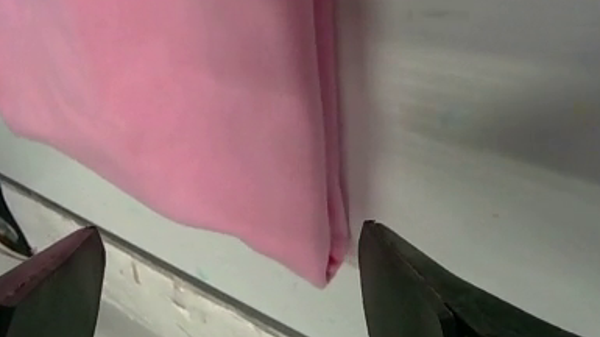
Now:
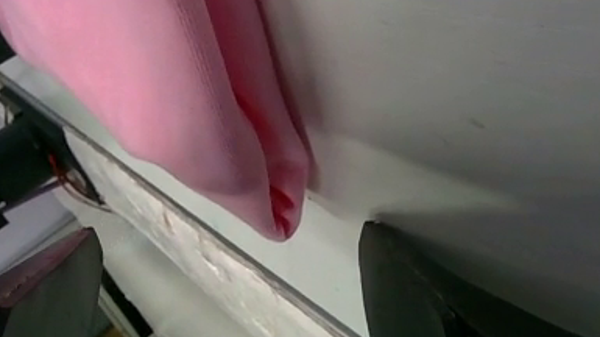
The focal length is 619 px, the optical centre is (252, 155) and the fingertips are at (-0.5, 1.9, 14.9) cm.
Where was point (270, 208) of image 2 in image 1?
[326, 266]
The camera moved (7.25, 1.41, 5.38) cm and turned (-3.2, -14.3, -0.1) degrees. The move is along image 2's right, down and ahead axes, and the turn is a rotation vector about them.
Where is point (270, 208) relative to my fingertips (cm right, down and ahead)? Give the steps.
In image 1: (326, 266)
Lens distortion: small
With the camera's turn undone = (326, 266) rotated by (3.2, 14.3, 0.1) degrees = (489, 237)
Disparity in x = 489 − 270 = 219 px
Pixels from centre = 489 − 252 = 237 px
Depth = (focal length × move right − pixels from centre × move ahead) ÷ disparity = (619 × 7.25 − 237 × 5.38) ÷ 219 = (4487.75 − 1275.06) ÷ 219 = 3212.69 ÷ 219 = 14.7 cm
Right of the camera = (x − centre x) × depth ÷ focal length = (270 − 252) × 14.7 ÷ 619 = 0.4 cm
Down from the camera = (y − centre y) × depth ÷ focal length = (208 − 155) × 14.7 ÷ 619 = 1.3 cm
From the fingertips = (right, down, depth) − fingertips = (0.4, 1.3, 14.7) − (-0.5, 1.9, 14.9) = (0.9, -0.6, -0.2) cm
If I closed now, would that point be between the fingertips? yes
